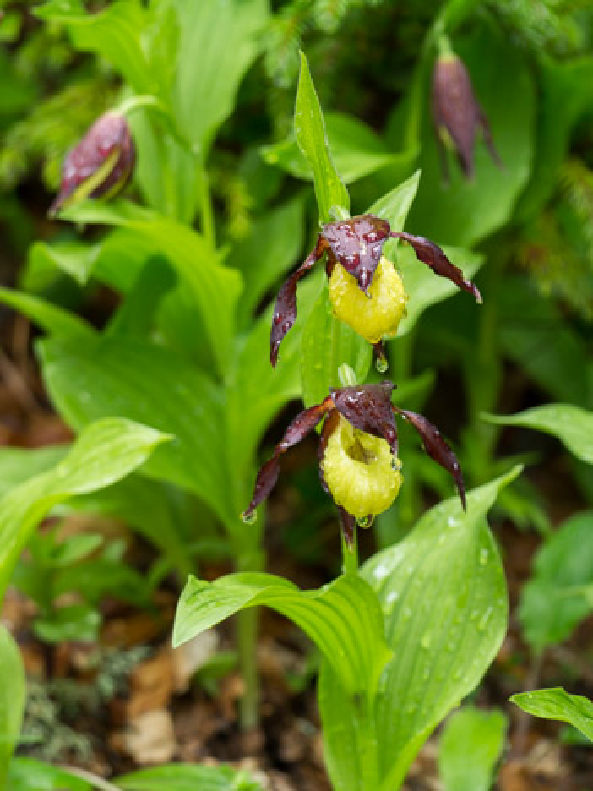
Need the dark purple petal at column 289, row 300's length. I need it in centimetres.
Answer: 4.2
Looking at this photo, what's the depth of the dark purple petal at column 289, row 300? I need it in centimetres.
Answer: 42.4
